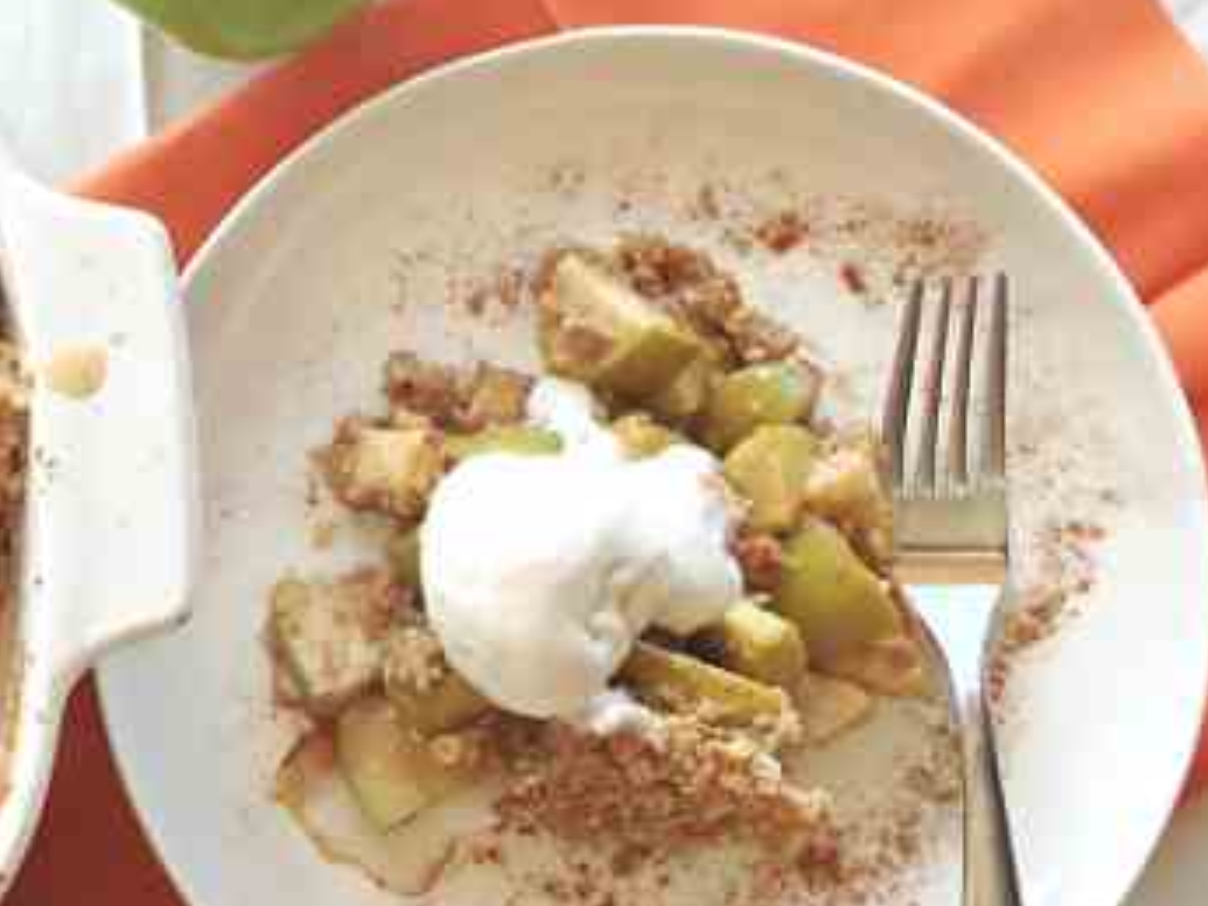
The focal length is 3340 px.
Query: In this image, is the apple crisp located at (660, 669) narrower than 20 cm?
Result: yes
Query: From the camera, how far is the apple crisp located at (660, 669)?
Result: 60.1 cm
